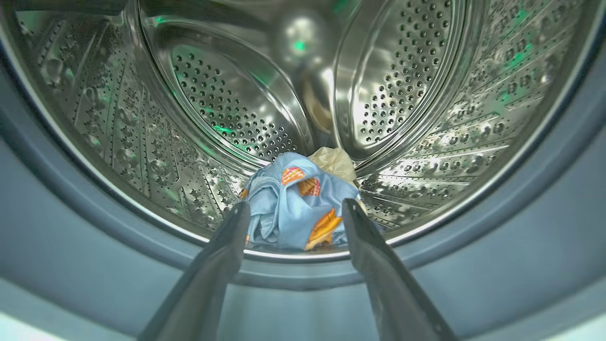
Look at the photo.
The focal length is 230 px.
Operator: Of pixel (68, 155) and pixel (65, 310), which has the smaller depth?
Robot: Pretty sure it's pixel (65, 310).
Operator: From this vantage point, how far off is pixel (303, 30)? (in centimetres)
Robot: Roughly 30.4 cm from the viewpoint.
Operator: Pixel (105, 246) or pixel (174, 250): which one is nearer the camera?
Robot: Pixel (105, 246) is the nearer one.
